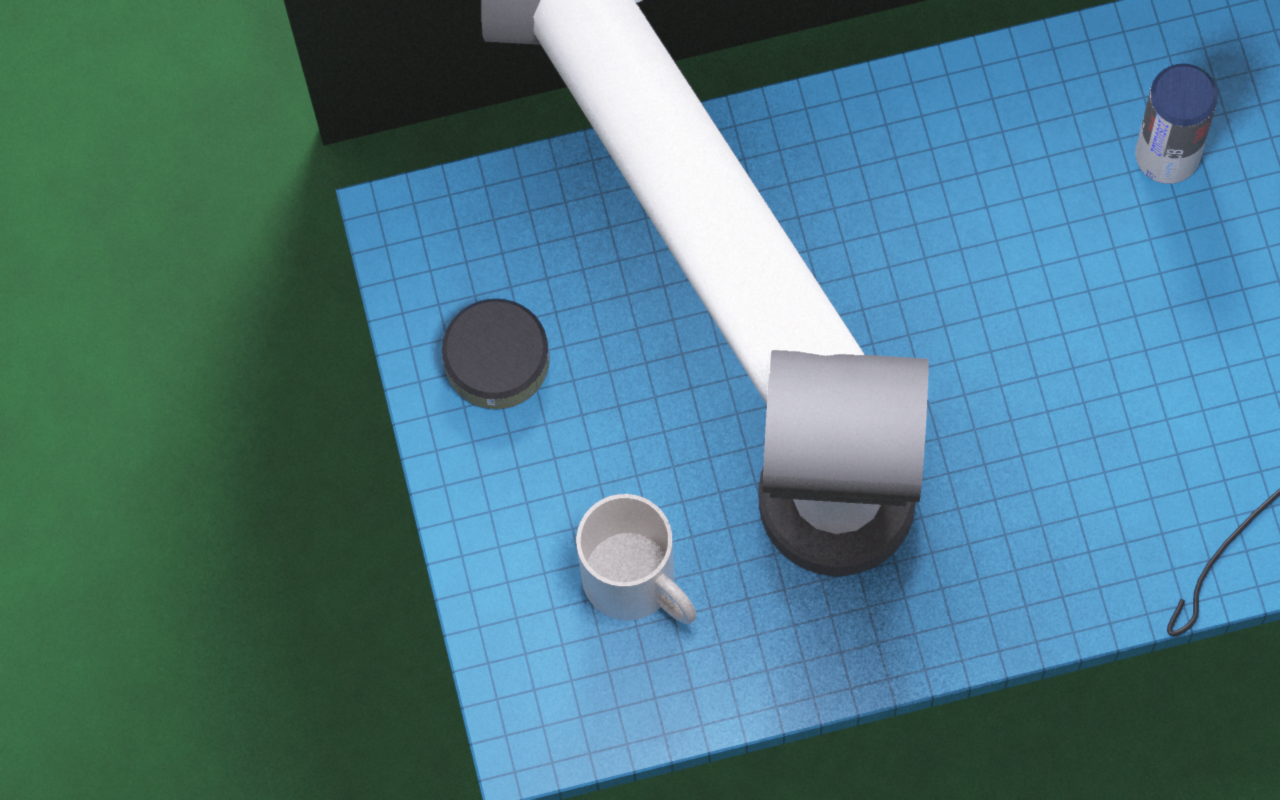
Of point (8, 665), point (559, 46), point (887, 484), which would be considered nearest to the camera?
point (887, 484)

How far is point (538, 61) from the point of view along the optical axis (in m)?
3.998

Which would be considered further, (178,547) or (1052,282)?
(178,547)

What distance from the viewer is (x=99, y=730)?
388.1 centimetres

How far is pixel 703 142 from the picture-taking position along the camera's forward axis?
2711mm

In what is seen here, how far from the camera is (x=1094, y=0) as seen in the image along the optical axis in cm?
409.3

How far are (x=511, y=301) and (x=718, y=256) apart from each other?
21.79 inches

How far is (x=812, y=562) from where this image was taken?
311.7 centimetres

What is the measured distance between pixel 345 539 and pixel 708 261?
1.337 m

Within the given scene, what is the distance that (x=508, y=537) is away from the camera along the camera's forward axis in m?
3.162

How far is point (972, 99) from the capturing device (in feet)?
10.720

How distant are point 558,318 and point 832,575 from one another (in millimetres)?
309

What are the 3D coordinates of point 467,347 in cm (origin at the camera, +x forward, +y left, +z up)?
(317.5, 13.8, 4.2)

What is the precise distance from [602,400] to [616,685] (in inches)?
9.28

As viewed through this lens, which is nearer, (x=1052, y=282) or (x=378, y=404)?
(x=1052, y=282)

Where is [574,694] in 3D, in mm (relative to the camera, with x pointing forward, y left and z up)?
(3121, 51, -231)

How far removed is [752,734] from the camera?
122.34 inches
